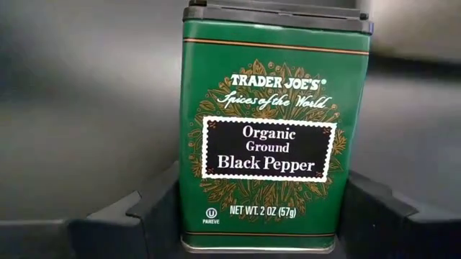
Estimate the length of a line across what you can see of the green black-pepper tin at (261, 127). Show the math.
Real size ≈ 5.6 cm
Endpoints: (181, 125), (354, 131)
Size in pixels = √((354 - 181)² + (131 - 125)²) = 173 px
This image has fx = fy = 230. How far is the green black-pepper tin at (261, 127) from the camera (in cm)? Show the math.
Distance from the camera = focal length × real size / size in pixels = 230 × 5.6 / 173 = 7.4 cm
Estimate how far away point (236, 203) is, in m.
0.079
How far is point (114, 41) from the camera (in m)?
0.157
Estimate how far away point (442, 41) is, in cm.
18.1
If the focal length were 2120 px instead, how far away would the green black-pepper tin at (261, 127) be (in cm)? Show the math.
Distance from the camera = focal length × real size / size in pixels = 2120 × 5.6 / 173 = 68.6 cm
